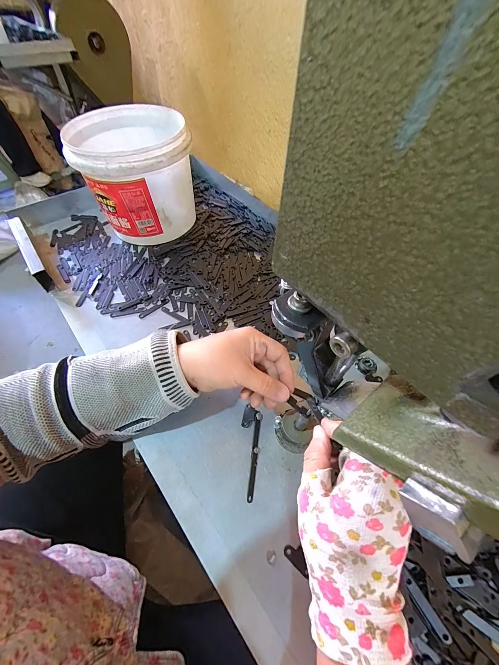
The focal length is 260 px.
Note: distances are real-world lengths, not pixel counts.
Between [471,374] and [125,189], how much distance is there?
46.5cm

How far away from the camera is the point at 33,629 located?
18.3cm

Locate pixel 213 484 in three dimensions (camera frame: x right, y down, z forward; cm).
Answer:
(-3.8, 15.8, 27.5)

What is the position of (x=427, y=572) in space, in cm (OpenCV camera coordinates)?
(15.3, 20.6, 22.7)

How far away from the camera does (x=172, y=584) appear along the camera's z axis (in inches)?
17.43

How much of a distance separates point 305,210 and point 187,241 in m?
0.45

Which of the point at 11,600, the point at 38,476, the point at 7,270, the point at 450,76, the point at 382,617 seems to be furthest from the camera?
the point at 7,270

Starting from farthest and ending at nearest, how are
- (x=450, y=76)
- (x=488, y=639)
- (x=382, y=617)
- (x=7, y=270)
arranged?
(x=7, y=270), (x=488, y=639), (x=382, y=617), (x=450, y=76)

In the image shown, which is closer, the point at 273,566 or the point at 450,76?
the point at 450,76

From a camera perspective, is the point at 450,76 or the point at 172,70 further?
the point at 172,70

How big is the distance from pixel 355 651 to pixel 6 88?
2.60m

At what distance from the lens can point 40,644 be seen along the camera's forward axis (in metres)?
0.18

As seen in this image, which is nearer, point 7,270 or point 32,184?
point 7,270

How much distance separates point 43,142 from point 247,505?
2.69m

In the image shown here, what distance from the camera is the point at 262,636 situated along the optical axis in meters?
0.21

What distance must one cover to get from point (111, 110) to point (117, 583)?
27.10 inches

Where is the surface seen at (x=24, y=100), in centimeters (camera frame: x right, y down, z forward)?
(-135.6, -140.2, 159.8)

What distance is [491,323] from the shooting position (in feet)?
0.20

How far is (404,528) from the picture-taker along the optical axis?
0.17m

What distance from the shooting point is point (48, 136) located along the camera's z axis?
6.107ft

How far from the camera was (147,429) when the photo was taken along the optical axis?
302 millimetres

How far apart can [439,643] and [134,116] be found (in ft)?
2.47

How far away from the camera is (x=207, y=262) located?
1.524 feet
